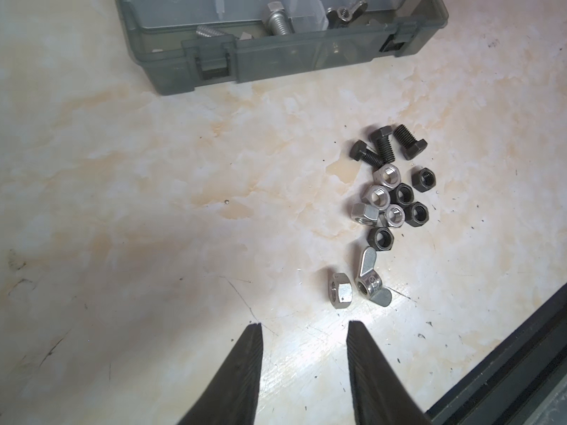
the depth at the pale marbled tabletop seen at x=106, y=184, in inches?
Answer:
7.7 in
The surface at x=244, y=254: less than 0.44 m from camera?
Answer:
yes
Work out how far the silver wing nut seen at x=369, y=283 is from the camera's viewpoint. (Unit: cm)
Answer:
20.0 cm
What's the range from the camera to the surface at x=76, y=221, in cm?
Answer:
19.0 cm
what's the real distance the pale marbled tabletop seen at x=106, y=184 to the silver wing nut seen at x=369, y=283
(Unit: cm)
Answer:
22.5 cm
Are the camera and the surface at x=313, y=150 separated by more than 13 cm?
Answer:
yes
